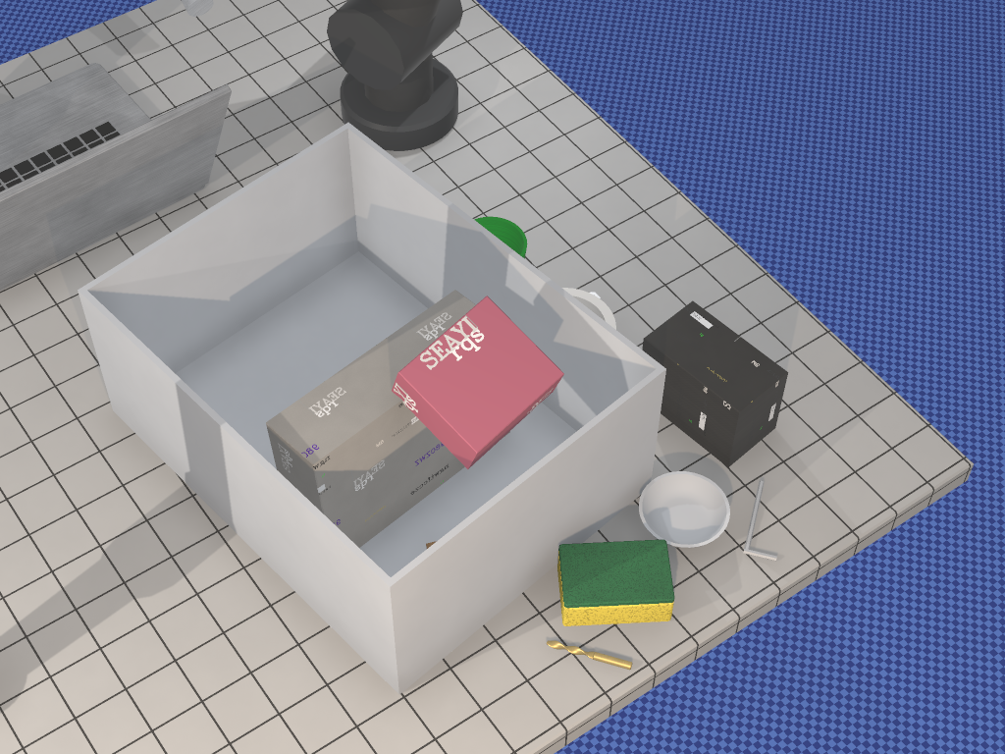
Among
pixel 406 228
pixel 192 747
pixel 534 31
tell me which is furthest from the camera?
pixel 534 31

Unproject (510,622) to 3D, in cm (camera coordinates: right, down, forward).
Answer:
(0.7, 20.8, 139.9)

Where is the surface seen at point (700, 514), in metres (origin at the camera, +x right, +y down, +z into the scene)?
(0.175, 0.122, 1.463)

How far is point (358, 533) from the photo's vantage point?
142.2 centimetres

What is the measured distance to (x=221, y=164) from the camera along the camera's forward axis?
173.5 cm

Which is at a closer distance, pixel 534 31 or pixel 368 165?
pixel 368 165

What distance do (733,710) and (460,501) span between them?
2.629 feet

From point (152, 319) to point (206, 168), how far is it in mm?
238

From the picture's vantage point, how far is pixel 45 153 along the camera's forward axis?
172.6cm

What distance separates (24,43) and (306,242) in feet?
5.089

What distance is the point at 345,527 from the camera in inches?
55.19

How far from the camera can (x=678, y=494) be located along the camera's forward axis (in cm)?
147.5

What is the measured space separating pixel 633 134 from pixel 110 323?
1546 millimetres

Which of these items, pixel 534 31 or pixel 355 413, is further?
pixel 534 31

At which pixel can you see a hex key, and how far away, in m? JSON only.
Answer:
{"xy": [752, 527], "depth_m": 1.455}

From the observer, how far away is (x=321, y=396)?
4.471 feet

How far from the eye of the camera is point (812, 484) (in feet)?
4.886

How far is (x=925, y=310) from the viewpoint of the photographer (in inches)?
100.30

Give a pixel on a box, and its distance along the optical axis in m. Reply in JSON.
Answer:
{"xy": [477, 382], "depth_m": 1.330}
